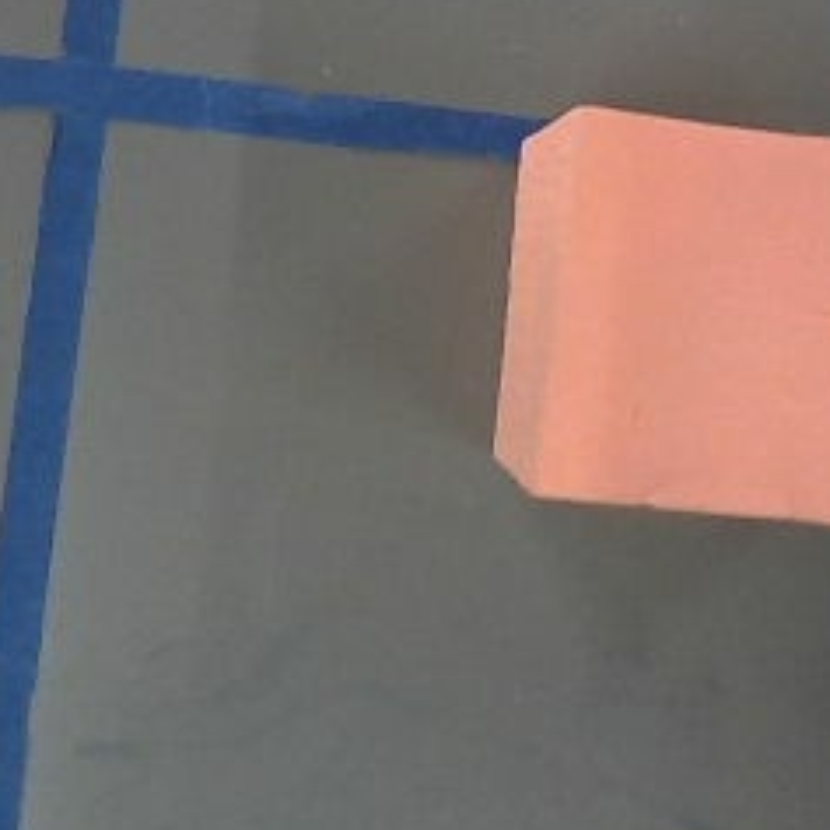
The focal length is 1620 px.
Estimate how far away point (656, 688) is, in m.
0.31
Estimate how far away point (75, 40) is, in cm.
29.5
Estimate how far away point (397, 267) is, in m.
0.30
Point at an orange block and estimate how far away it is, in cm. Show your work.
Location: (723, 341)
Edge pixels: (711, 512), (745, 132)
Apparent size = √((745 - 711)² + (512 - 132)²) = 382 px
Real size ≈ 5.7 cm
Distance = focal length × real size / apparent size = 1620 × 5.7 / 382 = 24.2 cm
